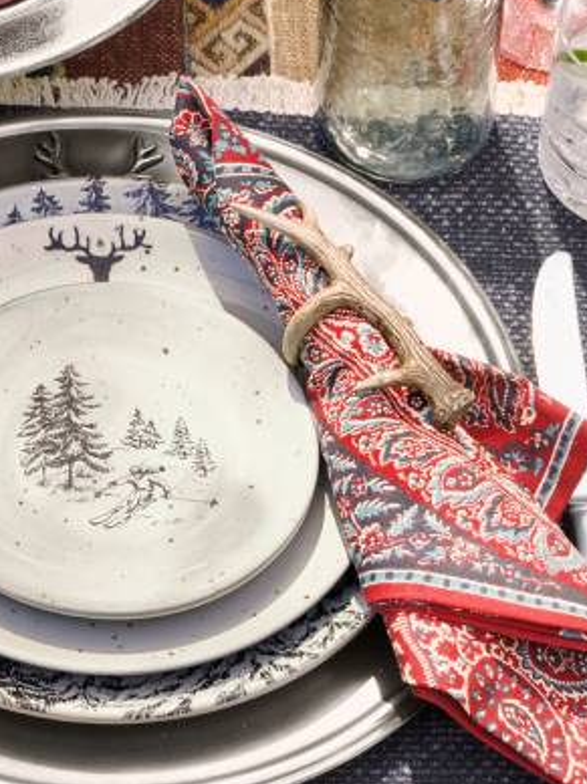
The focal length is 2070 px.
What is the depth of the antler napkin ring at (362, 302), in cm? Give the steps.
Edge pixels: (238, 199), (447, 425)
Real span ≈ 13.7 cm
Span in pixels = √((447 - 238)² + (425 - 199)²) = 308 px
Depth = focal length · real span / span in pixels = 2070 · 13.7 / 308 = 92.1 cm
